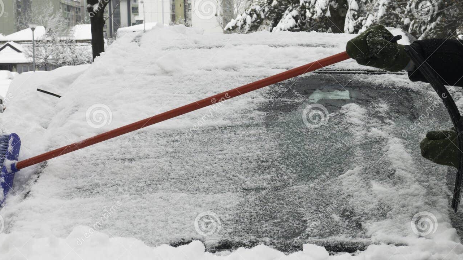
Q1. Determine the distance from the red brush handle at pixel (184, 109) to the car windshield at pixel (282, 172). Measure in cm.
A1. Best guess: 35.2 cm.

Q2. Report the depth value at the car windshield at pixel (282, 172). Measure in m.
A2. About 1.792 m from the camera.

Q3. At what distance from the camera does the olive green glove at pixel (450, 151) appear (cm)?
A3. Somewhere near 173.1 cm.

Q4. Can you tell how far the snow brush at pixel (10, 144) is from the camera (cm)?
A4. It's about 198.8 cm away.

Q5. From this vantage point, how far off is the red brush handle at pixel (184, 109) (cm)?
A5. I'd estimate 194.2 cm.

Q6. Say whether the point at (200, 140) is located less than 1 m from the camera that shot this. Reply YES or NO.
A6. NO

